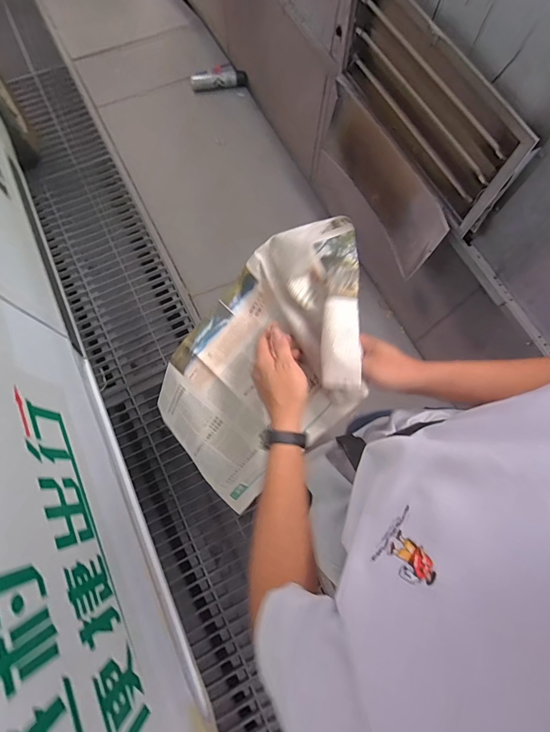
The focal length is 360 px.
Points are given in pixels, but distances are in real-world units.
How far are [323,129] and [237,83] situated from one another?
2.107ft

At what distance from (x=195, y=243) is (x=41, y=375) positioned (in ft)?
3.301

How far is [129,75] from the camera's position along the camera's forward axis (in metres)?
1.629

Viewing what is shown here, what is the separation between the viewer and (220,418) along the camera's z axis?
0.608 meters

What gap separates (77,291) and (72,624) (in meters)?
1.310

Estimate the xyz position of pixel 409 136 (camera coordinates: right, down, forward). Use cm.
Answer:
(35.0, -60.0, 94.5)

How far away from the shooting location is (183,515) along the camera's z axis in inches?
49.44

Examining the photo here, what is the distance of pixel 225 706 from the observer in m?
1.064

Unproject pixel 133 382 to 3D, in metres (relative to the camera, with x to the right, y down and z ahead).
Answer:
(-0.543, 0.064, 1.390)

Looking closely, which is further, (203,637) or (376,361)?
(203,637)

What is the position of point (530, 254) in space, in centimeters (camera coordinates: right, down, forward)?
(61.4, -26.8, 87.0)

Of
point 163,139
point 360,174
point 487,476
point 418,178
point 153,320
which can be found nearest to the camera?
point 487,476

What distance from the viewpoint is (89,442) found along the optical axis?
820 millimetres

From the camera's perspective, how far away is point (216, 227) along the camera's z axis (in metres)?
1.592

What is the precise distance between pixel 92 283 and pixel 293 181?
969mm

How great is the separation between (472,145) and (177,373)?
2.690ft

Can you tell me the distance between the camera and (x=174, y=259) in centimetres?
154.9

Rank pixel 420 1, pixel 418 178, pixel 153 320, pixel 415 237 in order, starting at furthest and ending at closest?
pixel 153 320 → pixel 415 237 → pixel 418 178 → pixel 420 1

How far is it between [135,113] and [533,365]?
75.09 inches

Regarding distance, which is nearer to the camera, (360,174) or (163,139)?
(360,174)

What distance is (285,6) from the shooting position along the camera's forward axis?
1163 millimetres

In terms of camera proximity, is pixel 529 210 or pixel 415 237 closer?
pixel 529 210

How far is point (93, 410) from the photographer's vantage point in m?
0.933
